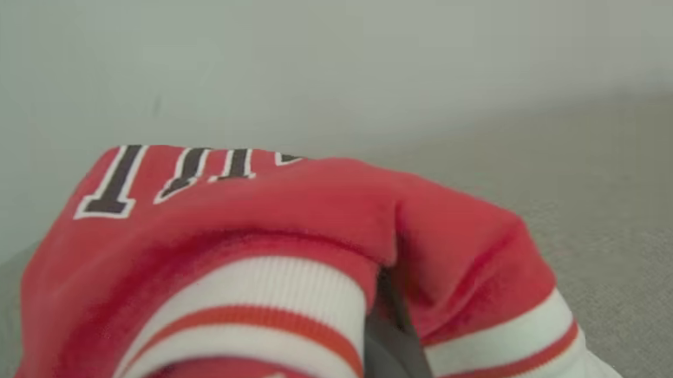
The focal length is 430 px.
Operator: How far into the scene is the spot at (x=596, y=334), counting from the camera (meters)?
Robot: 0.193 meters
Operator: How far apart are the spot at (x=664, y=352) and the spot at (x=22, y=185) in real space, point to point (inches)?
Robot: 18.1 inches
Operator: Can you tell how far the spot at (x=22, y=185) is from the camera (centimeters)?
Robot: 35.8 centimeters
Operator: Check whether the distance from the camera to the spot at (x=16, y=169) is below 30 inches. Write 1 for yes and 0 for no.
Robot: 1
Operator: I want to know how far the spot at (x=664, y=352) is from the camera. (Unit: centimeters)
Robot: 18.5 centimeters
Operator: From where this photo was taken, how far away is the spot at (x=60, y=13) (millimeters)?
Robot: 308 millimeters
